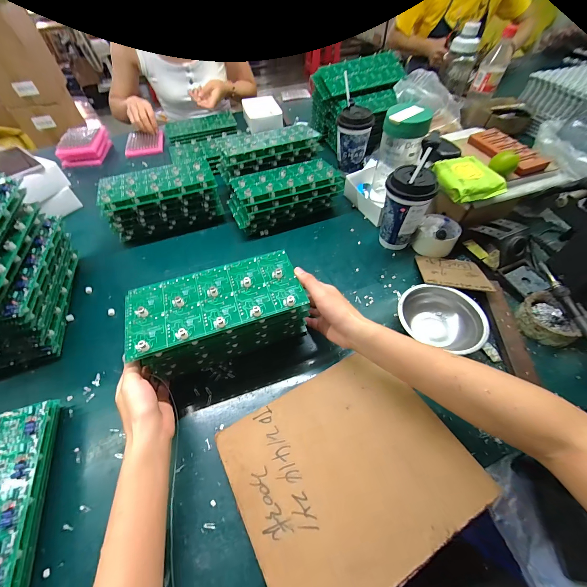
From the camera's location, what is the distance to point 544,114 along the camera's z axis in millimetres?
952

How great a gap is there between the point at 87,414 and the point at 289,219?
1.701 ft

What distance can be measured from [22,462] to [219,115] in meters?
1.09

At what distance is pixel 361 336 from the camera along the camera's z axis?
0.34 m

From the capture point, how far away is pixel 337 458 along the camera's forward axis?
1.077 ft

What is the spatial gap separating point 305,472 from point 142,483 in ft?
0.57

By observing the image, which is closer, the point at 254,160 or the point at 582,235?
the point at 582,235

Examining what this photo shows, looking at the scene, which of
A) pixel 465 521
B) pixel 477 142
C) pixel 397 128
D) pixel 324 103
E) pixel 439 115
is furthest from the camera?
pixel 324 103

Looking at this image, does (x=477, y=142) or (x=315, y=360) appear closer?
(x=315, y=360)

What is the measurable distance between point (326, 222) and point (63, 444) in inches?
24.14

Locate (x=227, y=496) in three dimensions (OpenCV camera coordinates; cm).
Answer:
(-7.8, 24.3, 32.3)

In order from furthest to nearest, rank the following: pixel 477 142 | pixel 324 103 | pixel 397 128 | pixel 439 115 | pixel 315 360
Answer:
pixel 324 103 → pixel 439 115 → pixel 477 142 → pixel 397 128 → pixel 315 360

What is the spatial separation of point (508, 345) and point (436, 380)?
0.684ft

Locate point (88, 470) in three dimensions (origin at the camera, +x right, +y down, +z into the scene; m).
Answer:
(-0.262, 0.225, 0.344)

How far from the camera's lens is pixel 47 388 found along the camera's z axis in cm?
42.4

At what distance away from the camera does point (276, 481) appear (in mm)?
316

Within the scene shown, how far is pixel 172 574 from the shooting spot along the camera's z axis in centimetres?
28.0

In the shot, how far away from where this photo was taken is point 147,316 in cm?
34.6

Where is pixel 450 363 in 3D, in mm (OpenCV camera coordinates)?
(170, 76, 293)

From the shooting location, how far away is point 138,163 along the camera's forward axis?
2.886 feet

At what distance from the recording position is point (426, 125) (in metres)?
0.52

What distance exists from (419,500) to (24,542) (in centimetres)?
42.1
